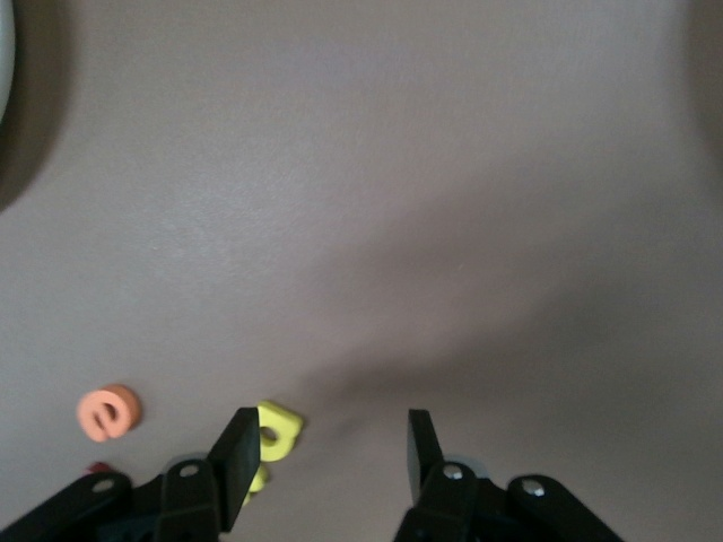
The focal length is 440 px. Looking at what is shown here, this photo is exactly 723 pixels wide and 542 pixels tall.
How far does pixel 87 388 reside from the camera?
0.711 feet

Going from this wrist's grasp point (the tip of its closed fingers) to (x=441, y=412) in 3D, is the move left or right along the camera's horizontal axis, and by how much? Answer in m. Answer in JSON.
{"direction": "right", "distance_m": 0.048}

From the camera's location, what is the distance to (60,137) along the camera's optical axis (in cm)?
20.4

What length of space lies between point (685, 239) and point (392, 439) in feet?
0.534

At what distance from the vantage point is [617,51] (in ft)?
0.613

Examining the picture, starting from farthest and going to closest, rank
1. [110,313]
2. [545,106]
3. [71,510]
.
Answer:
1. [110,313]
2. [545,106]
3. [71,510]

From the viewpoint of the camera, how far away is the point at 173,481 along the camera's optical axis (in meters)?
0.110

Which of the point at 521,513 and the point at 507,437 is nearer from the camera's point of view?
the point at 521,513

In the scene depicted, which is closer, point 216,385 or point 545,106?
point 545,106

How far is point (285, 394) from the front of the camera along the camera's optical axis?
0.212 m

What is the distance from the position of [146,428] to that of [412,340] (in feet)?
0.461

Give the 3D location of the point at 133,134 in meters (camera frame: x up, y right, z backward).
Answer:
(0.064, -0.107, -0.202)

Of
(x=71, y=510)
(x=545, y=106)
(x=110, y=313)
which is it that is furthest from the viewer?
(x=110, y=313)

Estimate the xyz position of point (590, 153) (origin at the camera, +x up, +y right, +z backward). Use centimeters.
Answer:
(5.3, 10.0, -19.2)

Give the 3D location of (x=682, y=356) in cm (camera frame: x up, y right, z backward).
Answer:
(-3.9, 14.7, -20.0)

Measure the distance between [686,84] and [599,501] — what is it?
7.72 inches

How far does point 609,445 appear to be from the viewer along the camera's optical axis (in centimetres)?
20.7

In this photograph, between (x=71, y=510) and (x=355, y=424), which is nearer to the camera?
(x=71, y=510)

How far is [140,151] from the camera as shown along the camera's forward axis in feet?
0.665

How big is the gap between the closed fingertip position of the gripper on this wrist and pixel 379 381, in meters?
0.049

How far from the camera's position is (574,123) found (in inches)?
7.53

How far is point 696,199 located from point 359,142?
0.498 feet

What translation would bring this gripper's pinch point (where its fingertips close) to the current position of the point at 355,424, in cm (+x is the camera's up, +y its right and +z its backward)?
(-1.4, 0.6, -4.9)

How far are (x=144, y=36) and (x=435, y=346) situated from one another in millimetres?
195

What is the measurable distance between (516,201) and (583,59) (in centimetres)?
6.7

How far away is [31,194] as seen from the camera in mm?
207

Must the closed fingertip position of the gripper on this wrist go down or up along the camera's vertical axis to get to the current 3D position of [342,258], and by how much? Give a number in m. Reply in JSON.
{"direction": "up", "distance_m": 0.067}
